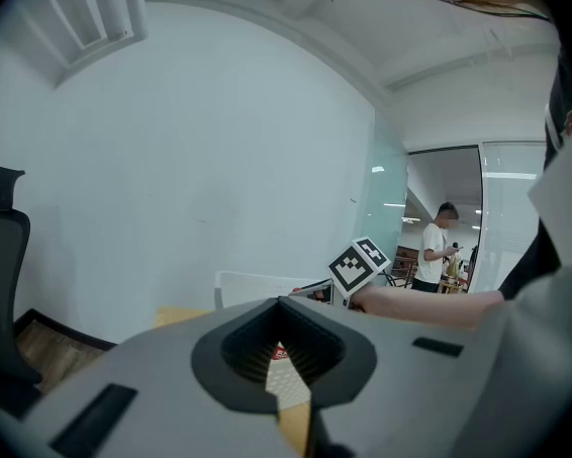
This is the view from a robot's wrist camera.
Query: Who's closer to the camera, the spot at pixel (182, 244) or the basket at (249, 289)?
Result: the basket at (249, 289)
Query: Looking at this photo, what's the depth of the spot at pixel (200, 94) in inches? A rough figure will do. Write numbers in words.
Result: twenty-three inches
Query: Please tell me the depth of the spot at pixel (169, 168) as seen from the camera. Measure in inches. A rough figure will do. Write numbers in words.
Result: twenty-three inches
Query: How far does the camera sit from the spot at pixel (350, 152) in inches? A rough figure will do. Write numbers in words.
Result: forty-six inches
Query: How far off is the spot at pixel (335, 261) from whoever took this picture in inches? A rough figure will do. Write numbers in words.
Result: nine inches
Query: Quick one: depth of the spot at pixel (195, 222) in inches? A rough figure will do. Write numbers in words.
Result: twenty-eight inches
